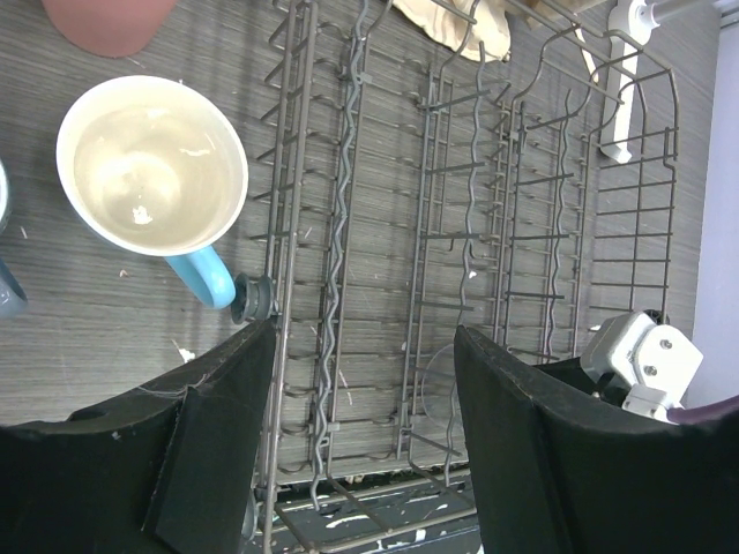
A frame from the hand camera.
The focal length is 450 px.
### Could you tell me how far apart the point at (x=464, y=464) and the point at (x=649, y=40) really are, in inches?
Around 24.7 inches

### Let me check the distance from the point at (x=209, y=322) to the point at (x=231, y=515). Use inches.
Around 9.2 inches

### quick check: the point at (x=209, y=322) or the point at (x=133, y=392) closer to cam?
The point at (x=133, y=392)

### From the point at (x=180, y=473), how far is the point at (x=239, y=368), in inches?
Around 1.4 inches

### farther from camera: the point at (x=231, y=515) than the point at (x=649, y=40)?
No

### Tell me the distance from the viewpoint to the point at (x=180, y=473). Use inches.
Around 3.0 inches

